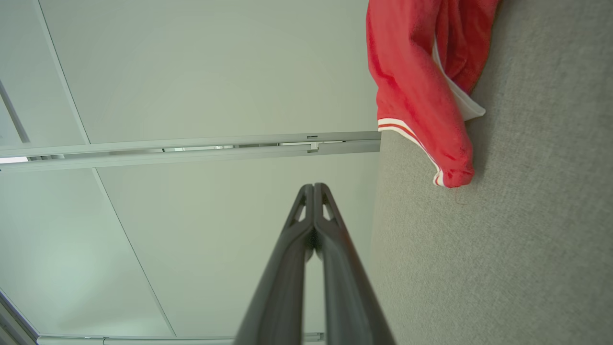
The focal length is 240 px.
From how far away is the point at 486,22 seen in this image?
13.5 cm

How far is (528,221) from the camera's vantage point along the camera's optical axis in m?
0.128

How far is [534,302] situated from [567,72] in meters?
0.123

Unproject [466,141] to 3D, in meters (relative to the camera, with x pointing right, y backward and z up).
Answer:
(0.106, -0.155, 0.019)

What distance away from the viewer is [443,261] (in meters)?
0.204

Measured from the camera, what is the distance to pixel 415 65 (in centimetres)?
14.5

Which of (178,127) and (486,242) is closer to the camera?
(486,242)

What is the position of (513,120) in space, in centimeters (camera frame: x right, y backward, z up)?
(11.8, -13.2, 2.9)

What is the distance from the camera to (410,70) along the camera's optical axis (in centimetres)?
15.4

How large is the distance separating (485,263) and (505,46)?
0.139 meters

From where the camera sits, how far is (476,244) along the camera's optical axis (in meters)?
0.167

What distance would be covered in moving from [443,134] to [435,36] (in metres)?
0.062

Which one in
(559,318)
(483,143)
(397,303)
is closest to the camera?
(559,318)

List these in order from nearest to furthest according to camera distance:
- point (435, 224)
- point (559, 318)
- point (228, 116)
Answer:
point (559, 318)
point (435, 224)
point (228, 116)

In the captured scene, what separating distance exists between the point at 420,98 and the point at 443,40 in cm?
3.7

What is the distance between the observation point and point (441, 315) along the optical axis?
0.212 m

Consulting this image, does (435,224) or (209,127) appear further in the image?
(209,127)

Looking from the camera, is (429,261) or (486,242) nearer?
(486,242)

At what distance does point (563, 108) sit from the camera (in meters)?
0.106

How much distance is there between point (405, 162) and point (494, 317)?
0.504 ft

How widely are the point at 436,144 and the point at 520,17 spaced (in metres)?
0.084

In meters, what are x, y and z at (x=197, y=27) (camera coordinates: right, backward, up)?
(-0.246, -0.523, 0.323)

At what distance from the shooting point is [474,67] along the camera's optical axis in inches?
6.00
